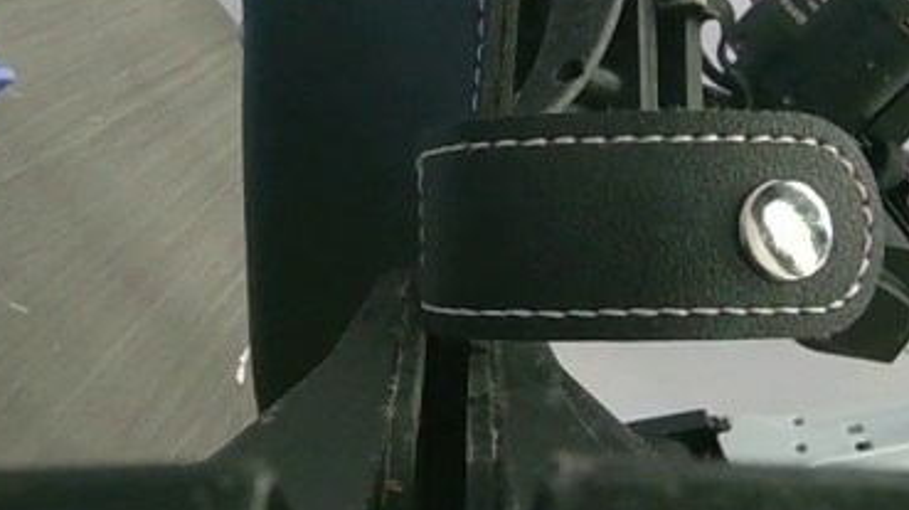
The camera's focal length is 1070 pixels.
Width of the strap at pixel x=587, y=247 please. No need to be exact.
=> 20 mm.
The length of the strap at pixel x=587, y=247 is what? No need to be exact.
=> 42 mm.
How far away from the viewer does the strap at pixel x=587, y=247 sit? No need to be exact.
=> 96 mm.
